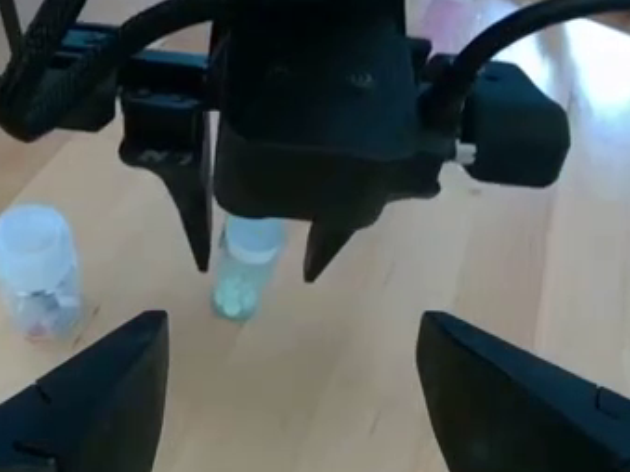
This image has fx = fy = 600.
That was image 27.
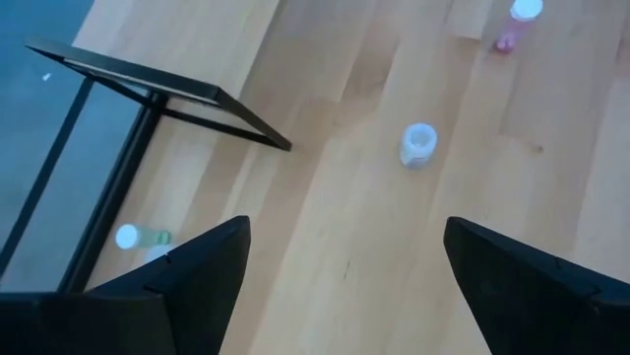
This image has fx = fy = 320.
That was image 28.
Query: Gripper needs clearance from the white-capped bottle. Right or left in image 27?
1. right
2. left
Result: 1
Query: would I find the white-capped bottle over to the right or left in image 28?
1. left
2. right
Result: 2
